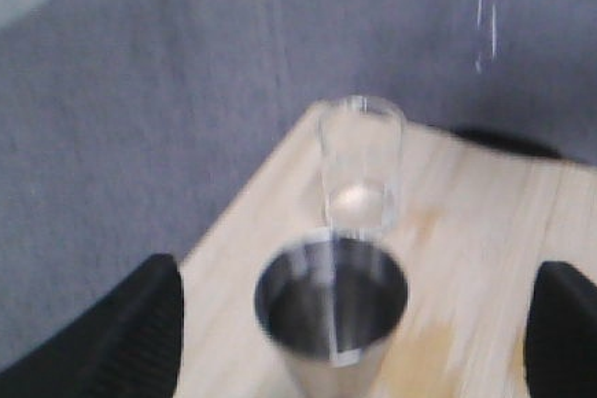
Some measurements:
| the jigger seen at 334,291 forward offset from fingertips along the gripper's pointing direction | 9.1 cm. |
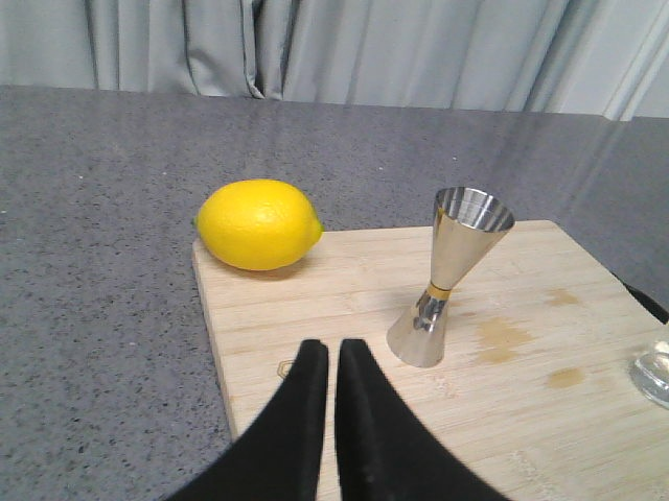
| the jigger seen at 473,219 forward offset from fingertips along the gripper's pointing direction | 19.4 cm. |
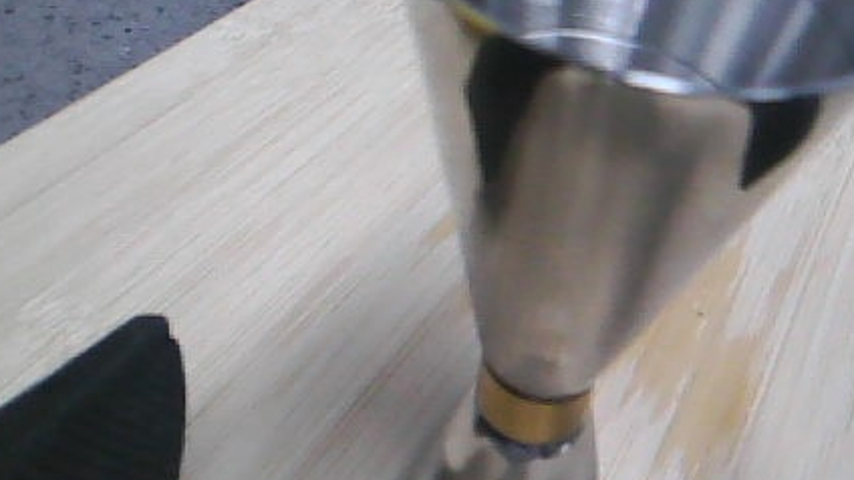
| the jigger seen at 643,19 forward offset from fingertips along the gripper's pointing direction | 1.0 cm. |
